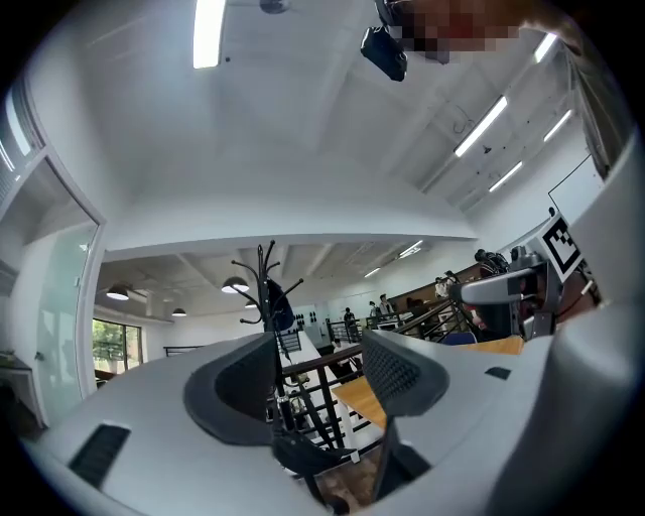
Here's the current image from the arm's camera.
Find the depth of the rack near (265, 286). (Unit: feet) 2.2
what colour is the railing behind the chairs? black
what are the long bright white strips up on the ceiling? ceiling lights
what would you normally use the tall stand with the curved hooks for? hanging coats and hats
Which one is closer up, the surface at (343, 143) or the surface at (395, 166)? surface at (343, 143)
